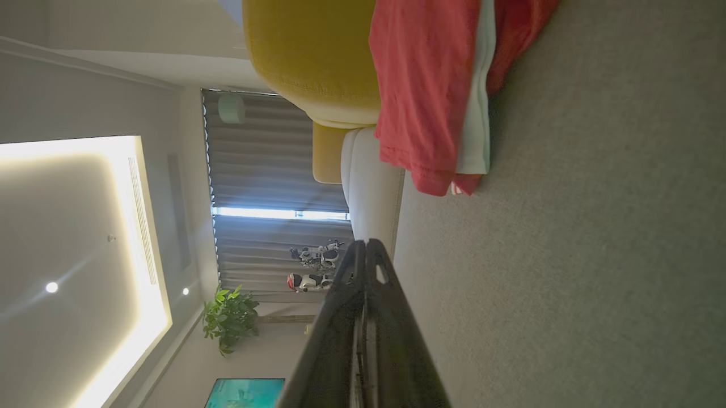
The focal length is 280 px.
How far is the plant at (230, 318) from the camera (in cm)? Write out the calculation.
Physical size ≈ 72.7 cm
Edges: (230, 353), (231, 292)
Size in pixels = √((231 - 230)² + (353 - 292)²) = 61 px
Distance from the camera = focal length · physical size / size in pixels = 280 · 72.7 / 61 = 333.7 cm
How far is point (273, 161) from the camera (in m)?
3.75
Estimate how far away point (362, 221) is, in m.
1.04
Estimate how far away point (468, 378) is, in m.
0.22
